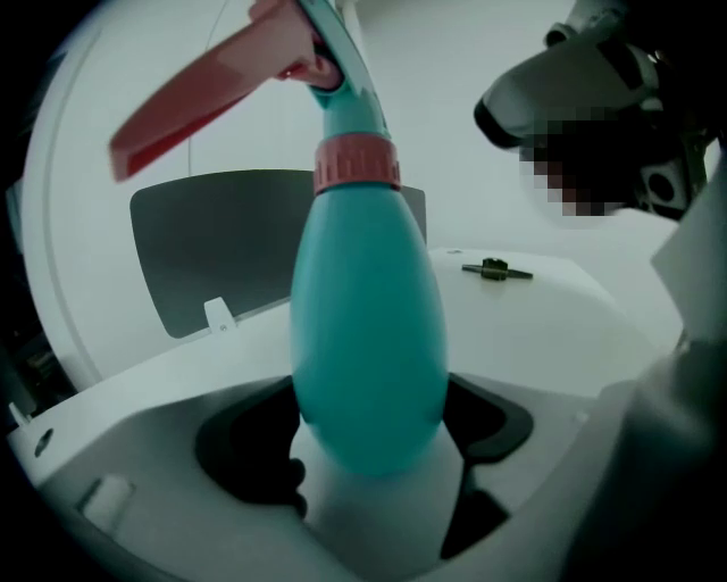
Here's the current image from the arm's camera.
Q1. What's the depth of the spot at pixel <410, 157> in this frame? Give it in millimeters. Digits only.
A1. 711

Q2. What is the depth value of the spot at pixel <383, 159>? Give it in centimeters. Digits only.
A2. 7.3

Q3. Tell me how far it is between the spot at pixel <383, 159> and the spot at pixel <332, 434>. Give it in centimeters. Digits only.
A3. 14.4

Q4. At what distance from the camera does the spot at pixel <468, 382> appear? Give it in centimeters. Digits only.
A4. 7.5

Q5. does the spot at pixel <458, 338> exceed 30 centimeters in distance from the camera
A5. nope

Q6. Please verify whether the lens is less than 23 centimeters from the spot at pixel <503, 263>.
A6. nope

